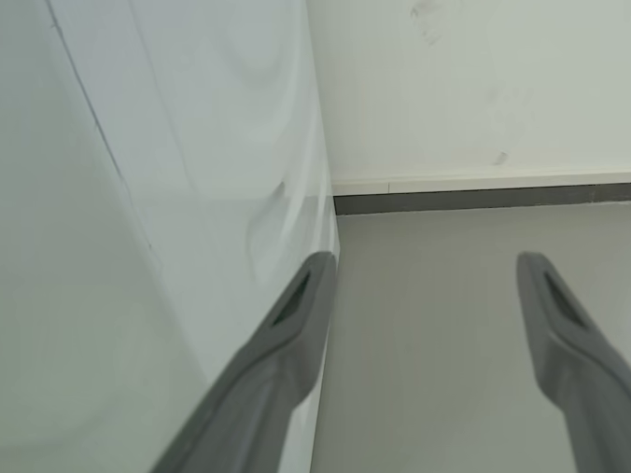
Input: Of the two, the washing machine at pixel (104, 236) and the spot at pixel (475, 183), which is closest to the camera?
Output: washing machine at pixel (104, 236)
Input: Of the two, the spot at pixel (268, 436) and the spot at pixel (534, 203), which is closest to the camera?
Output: spot at pixel (268, 436)
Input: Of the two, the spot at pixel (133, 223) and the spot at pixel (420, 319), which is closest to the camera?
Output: spot at pixel (133, 223)
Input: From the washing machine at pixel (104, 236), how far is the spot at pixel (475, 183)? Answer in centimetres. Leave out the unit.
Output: 72.5
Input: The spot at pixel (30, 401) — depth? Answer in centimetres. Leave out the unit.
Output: 30.1
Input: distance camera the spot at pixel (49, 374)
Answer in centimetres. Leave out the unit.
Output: 28.2
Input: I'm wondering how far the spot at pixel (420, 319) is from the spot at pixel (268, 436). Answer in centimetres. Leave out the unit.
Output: 63.1
